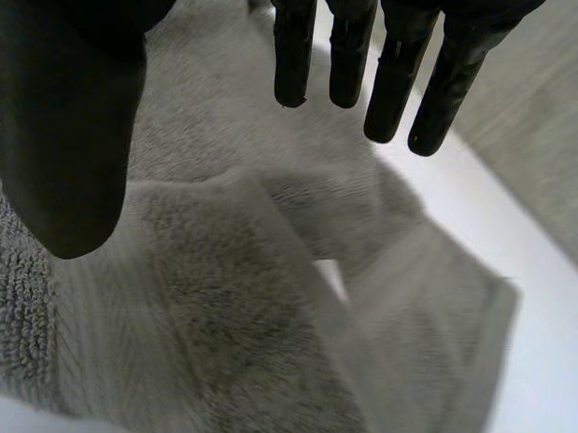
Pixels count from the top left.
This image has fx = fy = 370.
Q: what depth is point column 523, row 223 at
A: Roughly 49.6 centimeters
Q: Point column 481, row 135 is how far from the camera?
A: Roughly 56.5 centimeters
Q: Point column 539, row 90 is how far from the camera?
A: Roughly 50.5 centimeters
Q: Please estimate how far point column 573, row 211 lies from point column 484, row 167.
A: Roughly 12.6 centimeters
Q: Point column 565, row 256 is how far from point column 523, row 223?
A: Roughly 7.2 centimeters
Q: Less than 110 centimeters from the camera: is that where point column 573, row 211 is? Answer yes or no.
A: Yes
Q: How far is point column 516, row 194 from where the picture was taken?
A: Roughly 53.5 centimeters
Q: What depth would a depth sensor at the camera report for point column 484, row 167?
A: Roughly 55.6 centimeters
